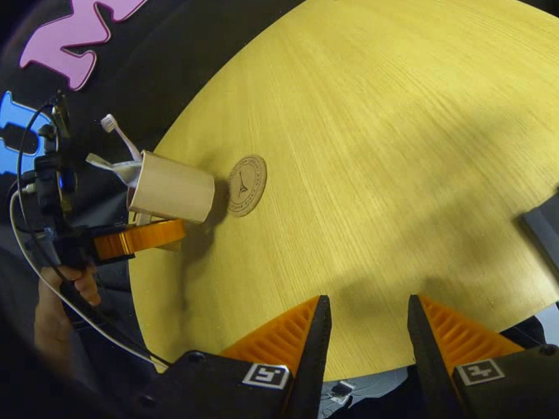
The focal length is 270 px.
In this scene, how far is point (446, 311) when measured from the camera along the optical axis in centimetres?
10.7

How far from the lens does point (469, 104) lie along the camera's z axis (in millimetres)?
172

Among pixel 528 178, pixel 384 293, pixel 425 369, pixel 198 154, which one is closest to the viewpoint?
pixel 425 369

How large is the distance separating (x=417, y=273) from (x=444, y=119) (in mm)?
158

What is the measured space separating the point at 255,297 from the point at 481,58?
16.07 inches

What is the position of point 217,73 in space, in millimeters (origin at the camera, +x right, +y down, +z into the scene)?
(-217, -450, 699)

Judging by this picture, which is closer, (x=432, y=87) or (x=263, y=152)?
(x=432, y=87)

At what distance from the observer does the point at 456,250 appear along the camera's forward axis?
6.36 inches

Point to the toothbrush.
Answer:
[117,133]

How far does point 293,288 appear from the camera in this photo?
27.7 centimetres

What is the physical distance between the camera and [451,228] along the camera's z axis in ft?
0.551

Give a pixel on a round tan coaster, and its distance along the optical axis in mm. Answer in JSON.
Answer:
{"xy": [246, 183], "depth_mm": 386}

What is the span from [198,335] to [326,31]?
66.4 centimetres

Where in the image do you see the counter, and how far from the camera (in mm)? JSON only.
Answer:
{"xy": [403, 153], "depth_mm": 215}

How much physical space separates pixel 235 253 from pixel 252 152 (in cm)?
17.5

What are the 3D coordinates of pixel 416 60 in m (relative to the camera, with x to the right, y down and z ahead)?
(0.145, -0.194, 0.226)

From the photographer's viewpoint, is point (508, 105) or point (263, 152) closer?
point (508, 105)

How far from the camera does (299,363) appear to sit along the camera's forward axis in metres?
0.089

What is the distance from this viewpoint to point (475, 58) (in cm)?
17.0

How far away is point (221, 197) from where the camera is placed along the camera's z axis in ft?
1.450
